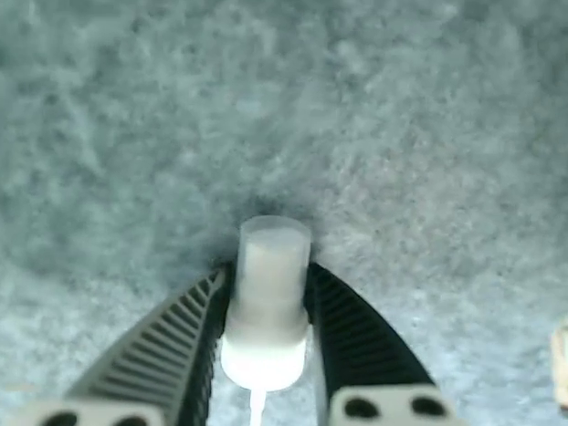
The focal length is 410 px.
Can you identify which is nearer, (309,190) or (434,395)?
(434,395)

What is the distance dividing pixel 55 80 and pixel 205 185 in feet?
0.15

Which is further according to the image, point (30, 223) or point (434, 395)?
point (30, 223)

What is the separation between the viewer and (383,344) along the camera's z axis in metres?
0.09

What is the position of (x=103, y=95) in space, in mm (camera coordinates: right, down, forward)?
(-46, -30, 105)

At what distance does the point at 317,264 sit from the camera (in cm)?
13.1

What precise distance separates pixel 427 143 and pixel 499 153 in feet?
0.08

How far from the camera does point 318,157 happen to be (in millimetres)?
118

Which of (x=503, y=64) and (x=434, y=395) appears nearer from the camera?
(x=434, y=395)

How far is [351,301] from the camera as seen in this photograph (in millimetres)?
109

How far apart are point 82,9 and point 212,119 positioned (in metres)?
0.04

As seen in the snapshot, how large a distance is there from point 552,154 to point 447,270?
47mm

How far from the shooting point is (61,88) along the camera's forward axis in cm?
10.3

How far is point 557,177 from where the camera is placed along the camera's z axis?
130mm

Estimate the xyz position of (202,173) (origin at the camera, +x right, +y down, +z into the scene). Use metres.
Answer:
(-0.023, -0.011, 0.116)

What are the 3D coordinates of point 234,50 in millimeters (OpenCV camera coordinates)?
(-13, -41, 105)

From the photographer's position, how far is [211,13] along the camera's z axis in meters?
0.10

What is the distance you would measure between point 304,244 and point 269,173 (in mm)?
23

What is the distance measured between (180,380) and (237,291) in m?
0.04

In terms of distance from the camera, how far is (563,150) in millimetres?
126

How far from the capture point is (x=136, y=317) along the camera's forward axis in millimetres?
133
